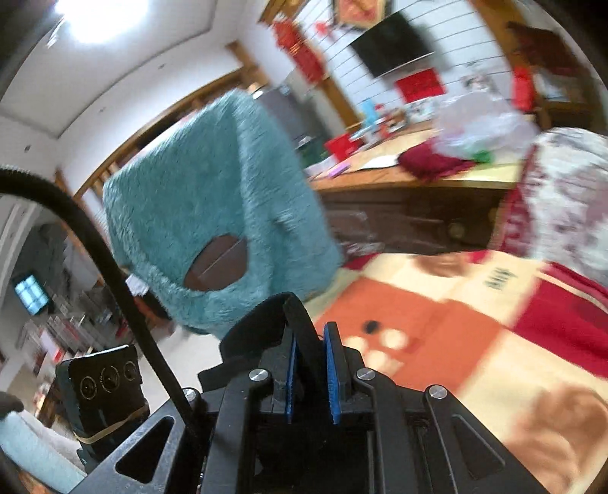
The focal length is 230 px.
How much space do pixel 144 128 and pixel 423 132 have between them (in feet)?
11.789

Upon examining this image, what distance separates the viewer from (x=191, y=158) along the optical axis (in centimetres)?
45.3

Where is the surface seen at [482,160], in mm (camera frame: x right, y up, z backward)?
(515, 317, -482)

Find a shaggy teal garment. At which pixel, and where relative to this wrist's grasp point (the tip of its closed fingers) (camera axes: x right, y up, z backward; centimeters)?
(213, 205), offset (-21.2, 18.1, -36.1)

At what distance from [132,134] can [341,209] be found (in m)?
3.400

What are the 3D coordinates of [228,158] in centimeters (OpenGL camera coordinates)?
(-18.1, 25.9, -48.1)

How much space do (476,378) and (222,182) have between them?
0.588 m

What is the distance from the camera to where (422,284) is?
0.364 metres

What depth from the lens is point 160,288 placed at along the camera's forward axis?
39.1 cm

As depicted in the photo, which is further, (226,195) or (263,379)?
(226,195)

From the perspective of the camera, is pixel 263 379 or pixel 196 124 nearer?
pixel 263 379

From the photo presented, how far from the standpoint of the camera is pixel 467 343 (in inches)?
8.99

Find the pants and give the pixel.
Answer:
(266, 323)

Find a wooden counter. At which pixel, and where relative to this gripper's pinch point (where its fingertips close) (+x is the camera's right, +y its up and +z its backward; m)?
[418, 182], offset (0.370, 0.321, -0.542)

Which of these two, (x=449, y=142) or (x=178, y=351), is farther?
(x=178, y=351)

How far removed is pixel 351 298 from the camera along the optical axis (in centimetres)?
44.4

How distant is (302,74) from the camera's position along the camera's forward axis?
84.58 inches

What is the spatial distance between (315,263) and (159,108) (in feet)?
12.559

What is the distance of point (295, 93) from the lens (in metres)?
2.508

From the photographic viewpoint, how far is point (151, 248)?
413mm
